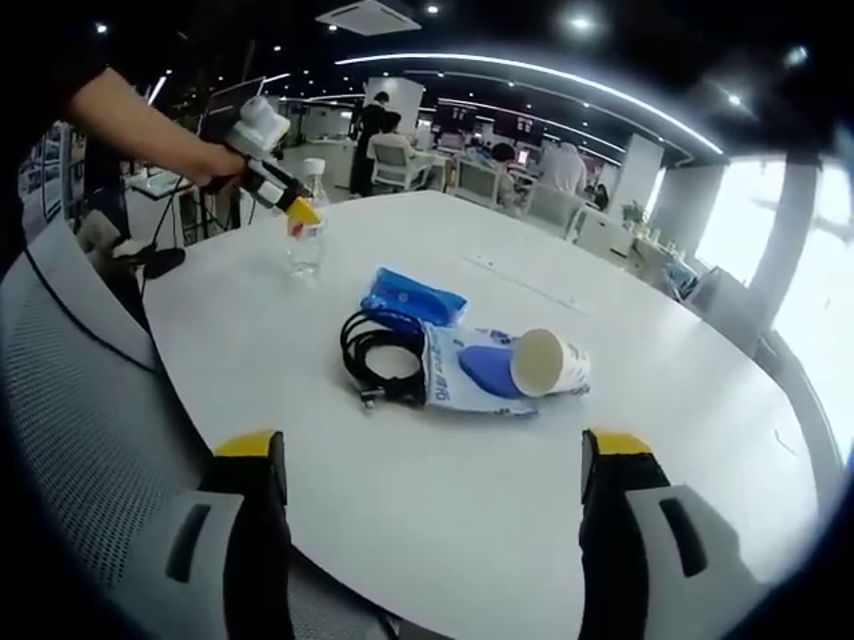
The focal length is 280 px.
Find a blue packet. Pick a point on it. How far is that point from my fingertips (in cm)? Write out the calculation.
Where the fingertips would meet: at (455, 429), depth ≈ 12.8 cm
Blue packet: at (415, 296), depth ≈ 38.8 cm
Ahead = object depth - fingertip depth = 38.8 - 12.8 = 26.0 cm
Right of the fingertips ≈ -3.3 cm
Down from the fingertips ≈ -8.0 cm
Total distance = sqrt(ahead^2 + right^2 + down^2) = sqrt(26.0^2 + (-3.3)^2 + (-8.0)^2) = 27.4 cm
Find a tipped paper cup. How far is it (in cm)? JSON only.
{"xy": [547, 360], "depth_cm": 26.6}
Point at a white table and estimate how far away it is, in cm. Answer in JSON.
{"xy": [441, 492], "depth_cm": 19.9}
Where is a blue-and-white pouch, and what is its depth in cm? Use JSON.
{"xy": [470, 375], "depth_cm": 29.6}
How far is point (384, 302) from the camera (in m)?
0.378
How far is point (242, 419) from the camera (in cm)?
20.5
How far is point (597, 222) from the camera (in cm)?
251.8
